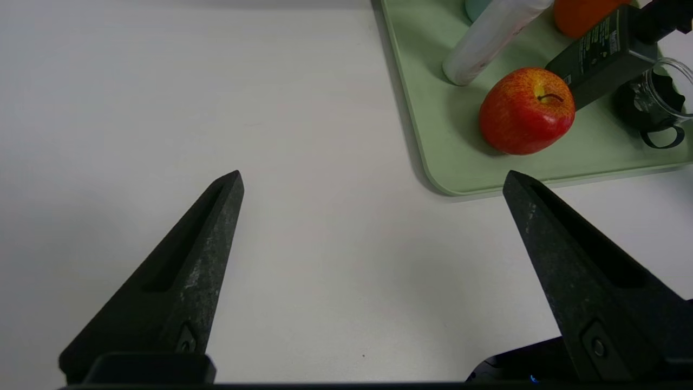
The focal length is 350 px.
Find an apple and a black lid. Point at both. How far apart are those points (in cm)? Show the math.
Apple: pixel (528, 106), depth ≈ 30.5 cm
Black lid: pixel (665, 17), depth ≈ 28.6 cm
Offset across the image ≈ 12.3 cm
Depth offset = 30.5 − 28.6 = 1.9 cm
Distance = √(offset across the image² + depth offset²) = √(12.3² + 1.9²) = 12.4 cm
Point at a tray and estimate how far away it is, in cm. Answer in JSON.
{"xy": [600, 149], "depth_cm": 39.6}
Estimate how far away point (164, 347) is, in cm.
6.2
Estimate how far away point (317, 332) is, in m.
0.276
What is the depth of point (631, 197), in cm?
38.7
